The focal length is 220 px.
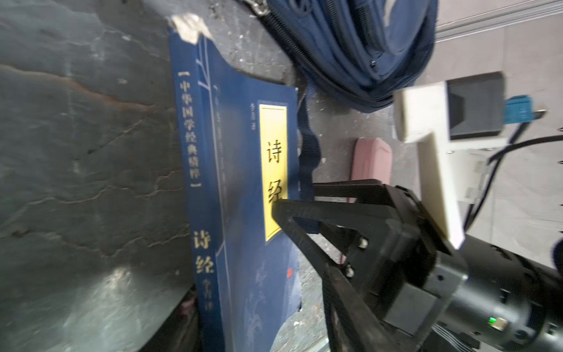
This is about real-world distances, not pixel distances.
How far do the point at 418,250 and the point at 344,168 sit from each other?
0.162 metres

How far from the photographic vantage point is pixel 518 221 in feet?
1.964

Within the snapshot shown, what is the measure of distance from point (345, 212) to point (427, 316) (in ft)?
0.192

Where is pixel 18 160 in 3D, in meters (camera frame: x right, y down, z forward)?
(-0.094, -0.005, 0.072)

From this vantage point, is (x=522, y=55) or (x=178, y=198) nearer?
(x=178, y=198)

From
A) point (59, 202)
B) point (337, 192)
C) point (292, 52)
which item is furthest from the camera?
point (337, 192)

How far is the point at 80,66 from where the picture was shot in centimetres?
8.1

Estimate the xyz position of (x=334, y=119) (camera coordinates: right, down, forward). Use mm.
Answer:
(60, -61, 246)

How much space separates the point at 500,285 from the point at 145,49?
218 millimetres

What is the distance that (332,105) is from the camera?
0.240m

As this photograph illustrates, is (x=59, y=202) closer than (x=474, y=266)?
Yes

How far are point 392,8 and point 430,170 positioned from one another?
0.151 metres

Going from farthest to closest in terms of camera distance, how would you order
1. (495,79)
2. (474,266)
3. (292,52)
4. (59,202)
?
(292,52) → (474,266) → (495,79) → (59,202)

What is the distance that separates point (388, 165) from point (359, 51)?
182mm

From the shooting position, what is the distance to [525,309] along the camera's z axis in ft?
0.406

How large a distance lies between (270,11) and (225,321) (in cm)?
15.5

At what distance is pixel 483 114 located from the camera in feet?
0.362

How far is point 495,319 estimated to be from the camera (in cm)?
12.7

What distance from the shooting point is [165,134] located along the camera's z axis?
10.9cm

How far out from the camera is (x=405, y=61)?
0.258 metres

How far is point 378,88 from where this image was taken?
0.234m

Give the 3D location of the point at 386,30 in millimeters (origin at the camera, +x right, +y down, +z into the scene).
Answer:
(91, -119, 185)
